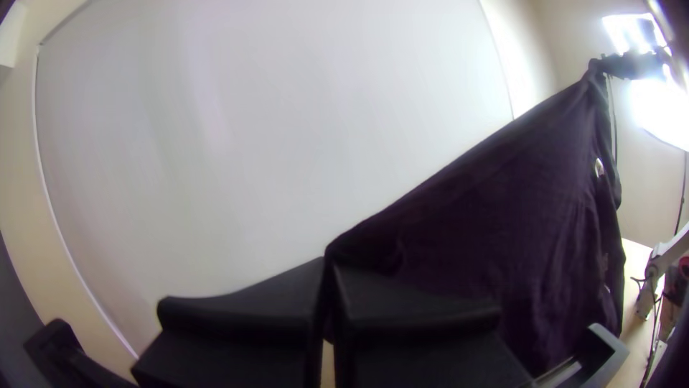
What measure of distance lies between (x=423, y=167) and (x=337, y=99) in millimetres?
351

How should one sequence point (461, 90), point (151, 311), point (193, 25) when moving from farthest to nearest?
point (461, 90) > point (151, 311) > point (193, 25)

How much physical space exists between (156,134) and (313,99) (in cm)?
42.5

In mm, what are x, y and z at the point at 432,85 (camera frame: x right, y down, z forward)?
(353, -380, 717)

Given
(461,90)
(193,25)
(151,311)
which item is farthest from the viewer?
(461,90)

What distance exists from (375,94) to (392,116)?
0.086 m

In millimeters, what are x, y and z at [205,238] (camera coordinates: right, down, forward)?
(-319, 103, 590)

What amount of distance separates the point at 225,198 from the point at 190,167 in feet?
0.399

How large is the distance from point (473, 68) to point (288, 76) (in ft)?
2.420

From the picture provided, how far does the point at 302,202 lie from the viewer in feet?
2.138

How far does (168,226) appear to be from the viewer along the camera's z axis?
554 mm

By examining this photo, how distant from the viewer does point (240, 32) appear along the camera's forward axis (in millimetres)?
527

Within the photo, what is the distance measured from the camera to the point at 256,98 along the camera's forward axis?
570mm

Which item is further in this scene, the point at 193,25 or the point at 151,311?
the point at 151,311

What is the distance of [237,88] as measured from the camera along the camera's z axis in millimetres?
552

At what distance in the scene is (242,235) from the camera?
0.618m

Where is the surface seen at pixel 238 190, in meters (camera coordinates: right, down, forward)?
(-0.223, -0.023, 0.596)

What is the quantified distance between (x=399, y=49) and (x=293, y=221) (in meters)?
0.622

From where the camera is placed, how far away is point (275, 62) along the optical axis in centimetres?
56.9

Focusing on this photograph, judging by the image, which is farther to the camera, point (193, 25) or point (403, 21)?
point (403, 21)

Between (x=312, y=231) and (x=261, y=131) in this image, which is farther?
(x=312, y=231)

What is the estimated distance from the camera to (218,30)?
0.507 m

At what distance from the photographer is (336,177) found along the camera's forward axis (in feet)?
2.191
